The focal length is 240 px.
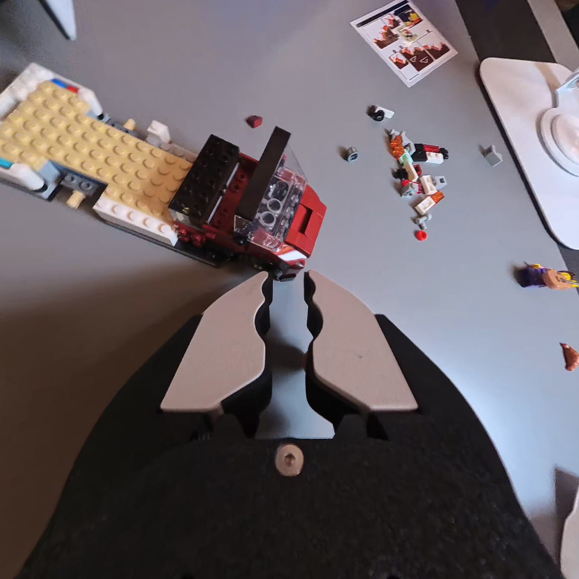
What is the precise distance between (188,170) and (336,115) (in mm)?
141

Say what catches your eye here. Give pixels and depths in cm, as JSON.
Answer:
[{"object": "white rounded tray", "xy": [514, 125], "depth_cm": 25.1}, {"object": "printed sheet", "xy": [404, 40], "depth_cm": 24.6}, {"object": "smooth grey worktop", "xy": [407, 313], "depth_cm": 17.6}, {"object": "tilted black plate", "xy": [266, 175], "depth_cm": 10.7}]

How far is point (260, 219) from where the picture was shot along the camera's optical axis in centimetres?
11.5

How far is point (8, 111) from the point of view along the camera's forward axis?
0.127 metres

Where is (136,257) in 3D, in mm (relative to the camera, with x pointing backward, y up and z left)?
(-142, 19, 89)

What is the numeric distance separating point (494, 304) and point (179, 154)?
25.6 cm

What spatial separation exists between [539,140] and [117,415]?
409mm

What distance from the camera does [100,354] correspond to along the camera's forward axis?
12.7cm

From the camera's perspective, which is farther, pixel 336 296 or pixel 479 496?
pixel 336 296

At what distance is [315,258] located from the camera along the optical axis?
0.553 feet

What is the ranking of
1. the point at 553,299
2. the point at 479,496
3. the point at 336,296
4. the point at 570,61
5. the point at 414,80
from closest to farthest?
the point at 479,496
the point at 336,296
the point at 553,299
the point at 414,80
the point at 570,61

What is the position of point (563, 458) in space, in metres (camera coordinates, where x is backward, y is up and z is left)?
(-0.179, -0.125, -0.202)

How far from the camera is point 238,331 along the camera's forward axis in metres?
0.087

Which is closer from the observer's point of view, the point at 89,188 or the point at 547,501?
the point at 89,188

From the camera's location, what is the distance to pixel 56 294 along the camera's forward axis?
0.421 feet

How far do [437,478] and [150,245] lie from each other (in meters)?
0.161

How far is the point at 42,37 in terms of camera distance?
0.518 ft

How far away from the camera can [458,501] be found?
4.4cm
